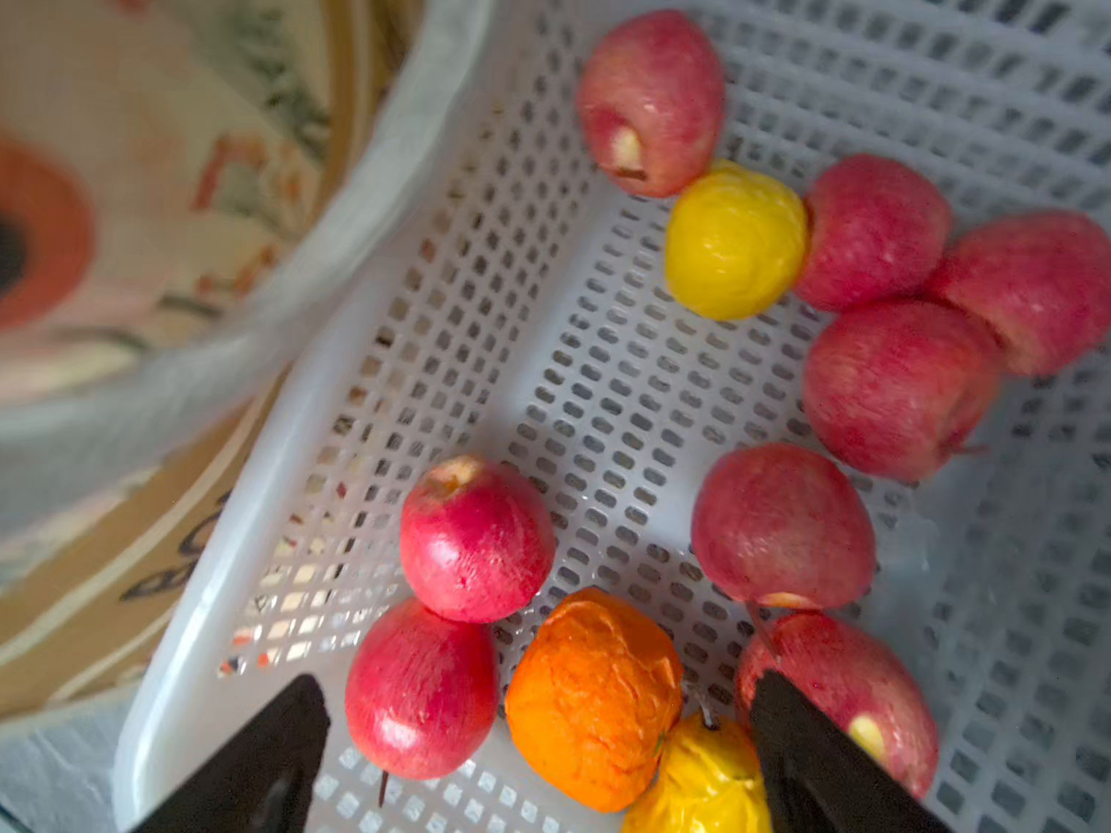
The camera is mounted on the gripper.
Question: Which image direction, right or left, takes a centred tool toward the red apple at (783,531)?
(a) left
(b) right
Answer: b

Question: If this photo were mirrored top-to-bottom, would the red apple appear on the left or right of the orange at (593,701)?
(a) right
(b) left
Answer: a

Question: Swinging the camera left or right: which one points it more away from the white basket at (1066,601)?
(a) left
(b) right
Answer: a

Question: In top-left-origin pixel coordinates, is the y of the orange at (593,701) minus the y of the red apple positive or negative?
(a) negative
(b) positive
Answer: b

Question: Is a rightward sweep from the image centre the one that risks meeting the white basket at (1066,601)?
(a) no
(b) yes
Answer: b

